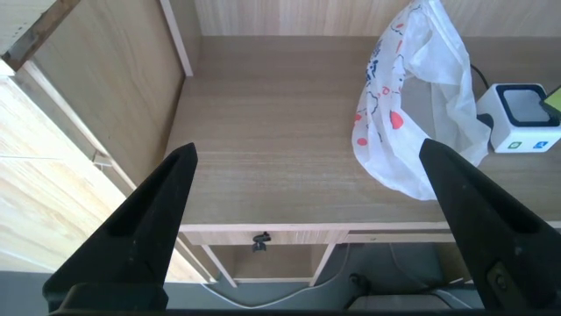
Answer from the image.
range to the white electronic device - 18.4 in
